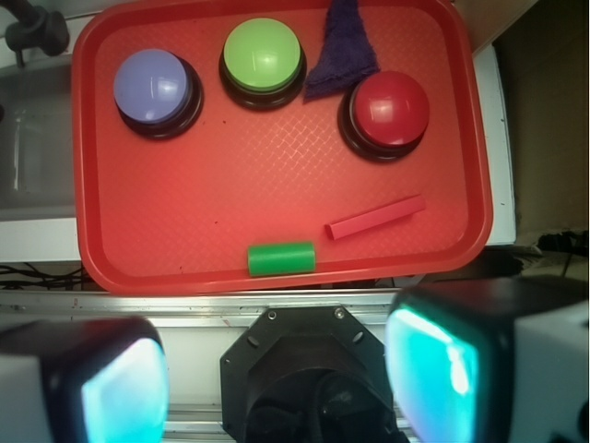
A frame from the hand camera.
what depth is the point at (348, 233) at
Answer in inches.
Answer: 10.9 inches
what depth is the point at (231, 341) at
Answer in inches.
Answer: 11.4 inches
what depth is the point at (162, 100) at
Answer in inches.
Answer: 10.8 inches
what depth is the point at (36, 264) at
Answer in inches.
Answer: 11.8 inches
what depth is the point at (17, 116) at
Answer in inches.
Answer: 11.9 inches
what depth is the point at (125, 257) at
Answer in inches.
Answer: 11.7 inches
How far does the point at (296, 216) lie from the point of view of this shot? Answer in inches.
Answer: 11.9 inches
